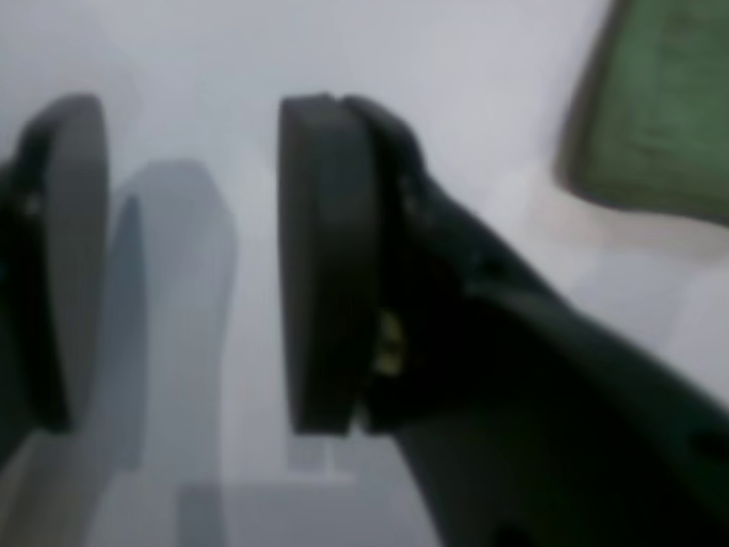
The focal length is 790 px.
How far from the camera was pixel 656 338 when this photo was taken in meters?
0.16

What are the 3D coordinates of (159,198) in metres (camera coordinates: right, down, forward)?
(-0.037, -0.013, 0.137)

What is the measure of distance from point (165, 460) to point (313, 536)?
0.03 meters

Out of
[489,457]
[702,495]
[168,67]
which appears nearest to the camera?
[702,495]

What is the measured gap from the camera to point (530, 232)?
0.15 m

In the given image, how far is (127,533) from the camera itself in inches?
5.45

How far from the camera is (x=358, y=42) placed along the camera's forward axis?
14.3 centimetres

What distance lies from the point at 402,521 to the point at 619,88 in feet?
0.29

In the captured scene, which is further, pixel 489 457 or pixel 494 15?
pixel 494 15

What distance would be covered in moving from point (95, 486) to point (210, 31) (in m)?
0.08

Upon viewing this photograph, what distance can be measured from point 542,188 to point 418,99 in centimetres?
2.7

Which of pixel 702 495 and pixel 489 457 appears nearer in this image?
pixel 702 495

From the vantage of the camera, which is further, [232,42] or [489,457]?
[232,42]

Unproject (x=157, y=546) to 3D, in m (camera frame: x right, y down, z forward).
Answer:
(-0.037, 0.048, 0.140)

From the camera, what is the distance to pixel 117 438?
137 mm

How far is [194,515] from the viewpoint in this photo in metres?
0.14

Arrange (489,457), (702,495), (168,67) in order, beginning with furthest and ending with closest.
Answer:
(168,67) > (489,457) > (702,495)

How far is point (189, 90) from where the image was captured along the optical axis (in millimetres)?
137

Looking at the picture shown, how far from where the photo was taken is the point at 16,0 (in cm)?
13.0

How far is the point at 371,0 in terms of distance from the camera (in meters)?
0.14

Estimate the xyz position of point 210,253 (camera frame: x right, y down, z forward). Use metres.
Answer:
(-0.028, -0.003, 0.139)

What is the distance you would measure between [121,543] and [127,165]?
6.6 cm
